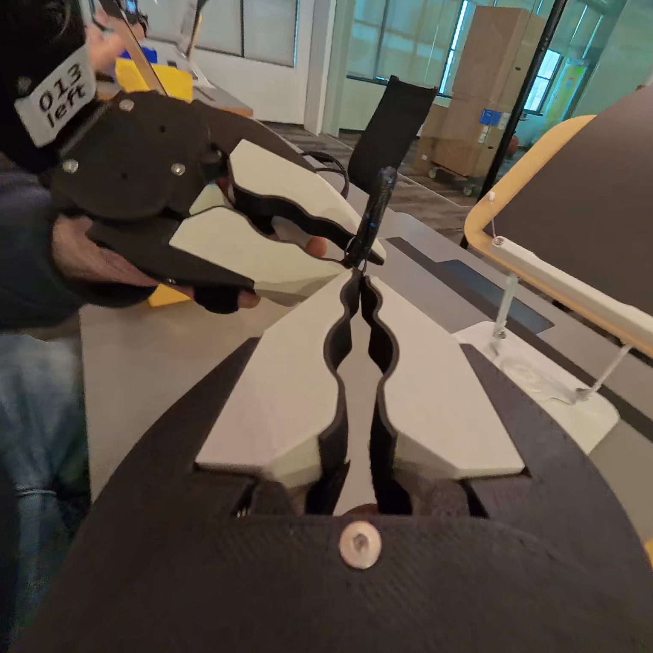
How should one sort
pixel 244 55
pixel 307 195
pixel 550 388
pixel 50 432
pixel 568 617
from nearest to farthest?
1. pixel 568 617
2. pixel 307 195
3. pixel 50 432
4. pixel 550 388
5. pixel 244 55

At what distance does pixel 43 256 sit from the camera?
0.219 metres

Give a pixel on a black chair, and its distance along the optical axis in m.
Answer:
[392, 121], 1.303 m

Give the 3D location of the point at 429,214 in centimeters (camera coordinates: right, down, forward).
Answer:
(96.1, -104.5, 303.1)

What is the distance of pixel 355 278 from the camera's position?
12.3 cm

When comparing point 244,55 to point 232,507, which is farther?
point 244,55

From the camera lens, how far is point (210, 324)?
48.2 cm

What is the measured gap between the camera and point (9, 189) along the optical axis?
22.4 cm

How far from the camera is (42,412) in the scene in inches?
14.87

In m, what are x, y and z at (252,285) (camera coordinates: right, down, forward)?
(-0.032, -0.019, 0.154)

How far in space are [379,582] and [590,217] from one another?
1.497 feet

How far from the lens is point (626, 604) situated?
4.6cm

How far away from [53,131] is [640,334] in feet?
1.445

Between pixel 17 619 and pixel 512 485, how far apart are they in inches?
14.19

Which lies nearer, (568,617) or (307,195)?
(568,617)

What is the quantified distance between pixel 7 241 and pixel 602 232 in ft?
1.668

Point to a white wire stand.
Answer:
[547, 400]

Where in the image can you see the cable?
(377,205)

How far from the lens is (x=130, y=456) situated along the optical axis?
7.1 centimetres

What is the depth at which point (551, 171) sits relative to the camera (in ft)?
1.319
